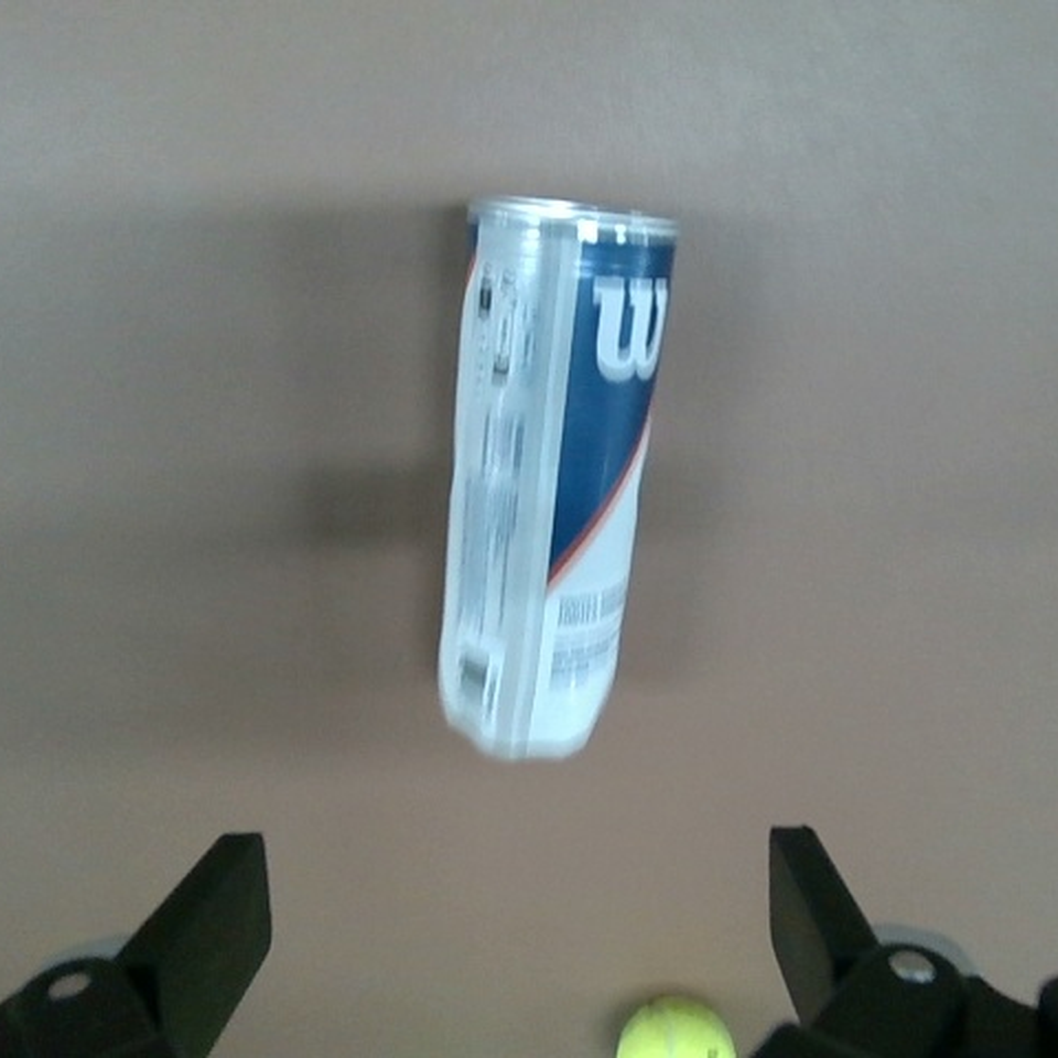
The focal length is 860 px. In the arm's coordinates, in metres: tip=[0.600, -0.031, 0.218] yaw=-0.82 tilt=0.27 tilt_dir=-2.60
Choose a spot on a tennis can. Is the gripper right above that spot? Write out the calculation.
Tennis can: at (552, 483)
Going straight down, the gripper lands at: (565, 543)
Gap right in the picture ~ -0.004 m
Gap up in the picture ~ 0.023 m
Picture right, in the arm's axes = (cos(yaw), sin(yaw)) = (cos(-0.82), sin(-0.82)) = (0.682, -0.731)
Picture up, in the arm's axes = (-sin(yaw), cos(yaw)) = (0.731, 0.682)
Move = gap right * picture right + gap up * picture up = -0.004 * (0.682, -0.731) + 0.023 * (0.731, 0.682) = (0.014, 0.019) m
New position = tip + move = (0.600, -0.031) + (0.014, 0.019) = (0.614, -0.012) m
Distance to move = sqrt(0.014**2 + 0.019**2) = 0.024 m
Lined up (within 0.02 m)? 0.024 >= 0.02, so no
